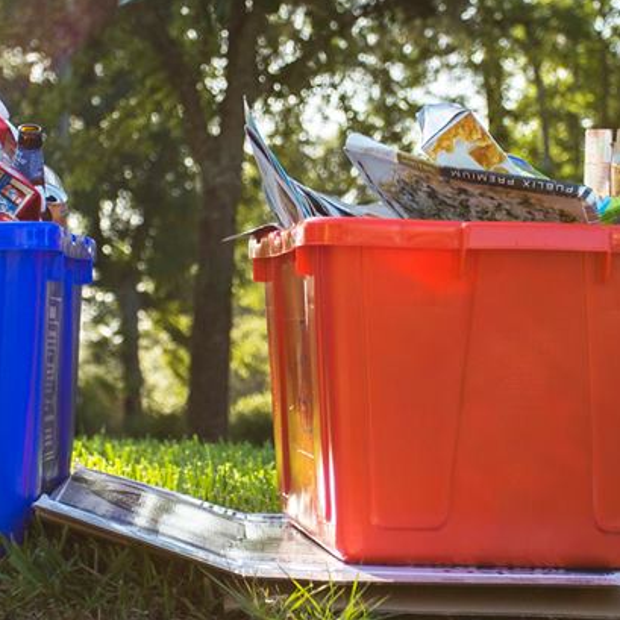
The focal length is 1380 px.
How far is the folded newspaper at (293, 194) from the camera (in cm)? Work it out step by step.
Opposite edges: (245, 109), (395, 217)
True size ~ 41.7 cm
Size in the image = sqrt((395 - 245)**2 + (217 - 109)**2) = 185 px
Depth = focal length * true size / size in the image = 1380 * 41.7 / 185 = 311.1 cm
